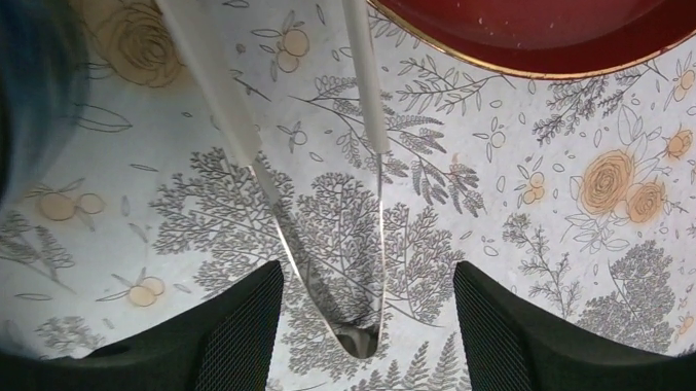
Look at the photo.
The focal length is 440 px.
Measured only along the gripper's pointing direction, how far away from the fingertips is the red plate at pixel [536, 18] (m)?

0.108 metres in the pointing direction.

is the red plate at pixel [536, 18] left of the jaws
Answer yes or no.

No.

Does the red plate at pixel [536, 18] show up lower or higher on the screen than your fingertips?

In the shot, the red plate at pixel [536, 18] appears higher than the fingertips.

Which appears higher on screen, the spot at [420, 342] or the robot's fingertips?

The robot's fingertips are higher in the shot.

